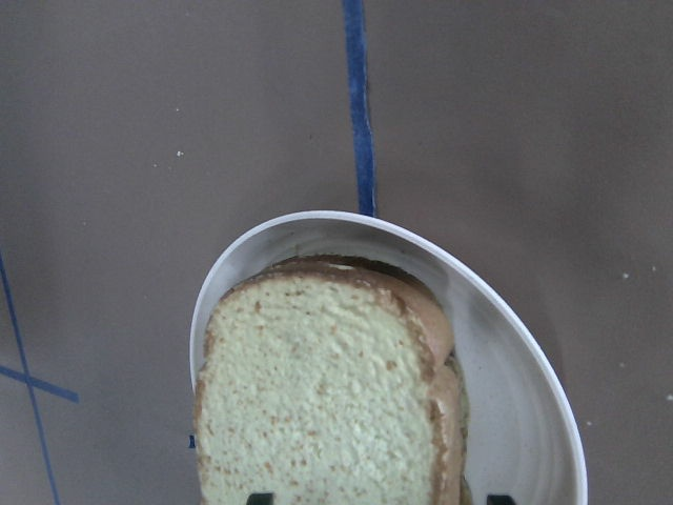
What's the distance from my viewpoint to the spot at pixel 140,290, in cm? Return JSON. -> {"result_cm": 33.4}
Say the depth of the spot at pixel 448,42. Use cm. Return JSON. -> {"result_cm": 18.5}
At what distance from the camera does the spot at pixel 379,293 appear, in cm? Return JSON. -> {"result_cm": 17.6}
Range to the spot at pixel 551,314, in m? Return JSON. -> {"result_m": 0.185}
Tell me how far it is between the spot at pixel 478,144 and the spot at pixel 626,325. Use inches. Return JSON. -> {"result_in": 3.3}
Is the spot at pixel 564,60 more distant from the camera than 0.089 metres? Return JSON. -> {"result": true}
